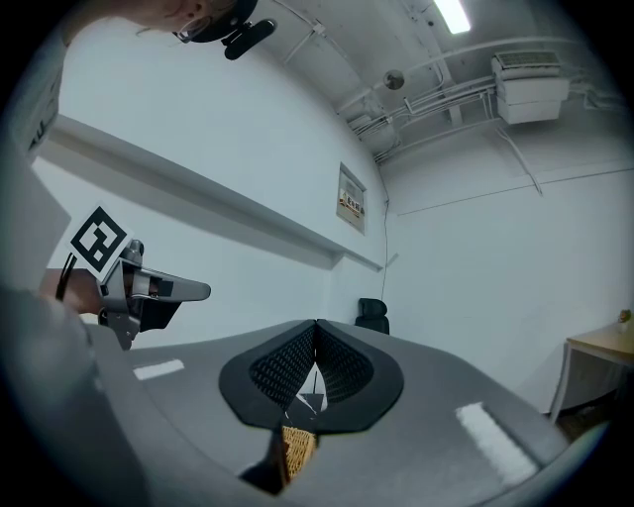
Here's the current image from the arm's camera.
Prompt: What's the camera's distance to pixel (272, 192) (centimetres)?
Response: Maybe 66.7 cm.

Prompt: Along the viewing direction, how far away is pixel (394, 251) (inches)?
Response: It's roughly 59.0 in from the lens.

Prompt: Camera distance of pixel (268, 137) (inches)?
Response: Depth: 26.7 in.

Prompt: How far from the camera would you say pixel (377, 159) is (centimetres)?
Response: It's about 181.1 cm away.

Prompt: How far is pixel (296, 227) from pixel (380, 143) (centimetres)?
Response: roughly 175.8 cm

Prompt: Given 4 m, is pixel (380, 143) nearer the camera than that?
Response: Yes

